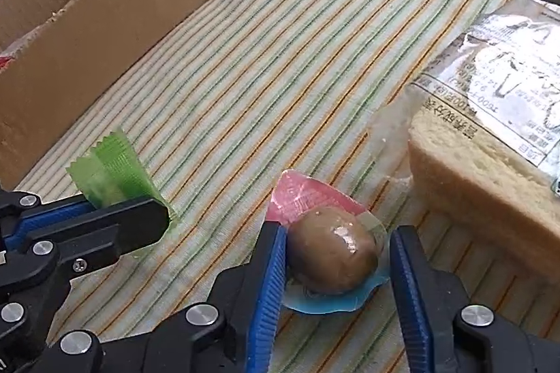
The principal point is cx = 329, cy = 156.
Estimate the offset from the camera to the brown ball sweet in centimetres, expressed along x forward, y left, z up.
(11.4, 0.0, -3.5)
